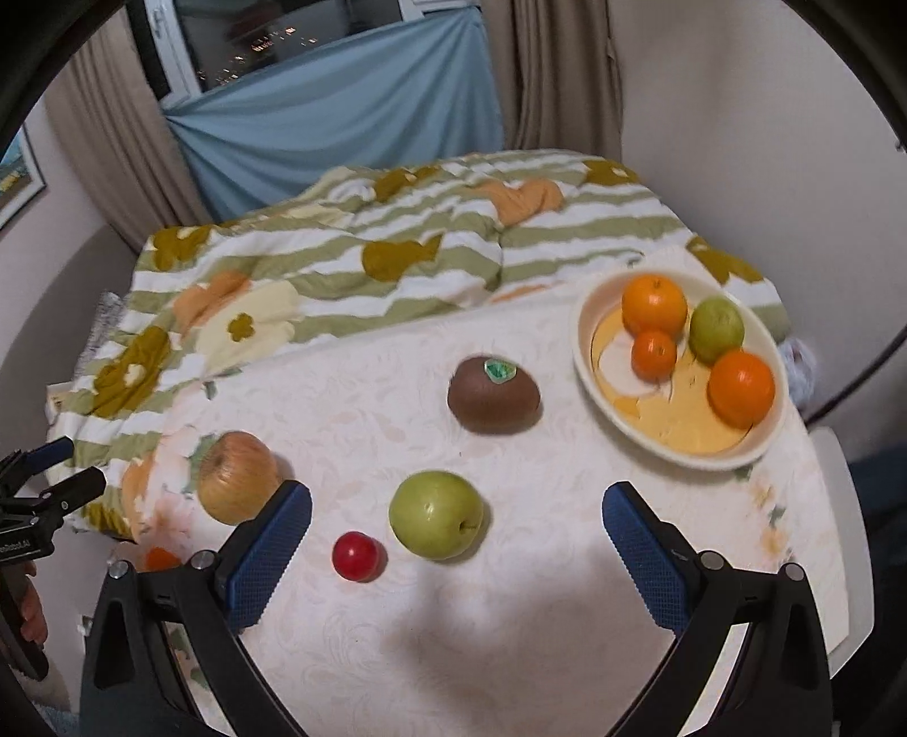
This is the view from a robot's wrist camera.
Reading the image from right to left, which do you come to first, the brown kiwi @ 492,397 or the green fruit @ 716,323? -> The green fruit.
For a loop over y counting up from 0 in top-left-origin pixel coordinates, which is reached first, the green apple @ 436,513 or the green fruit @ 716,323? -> The green fruit.
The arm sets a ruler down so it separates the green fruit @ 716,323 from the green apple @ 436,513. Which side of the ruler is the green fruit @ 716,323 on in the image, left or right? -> Right.
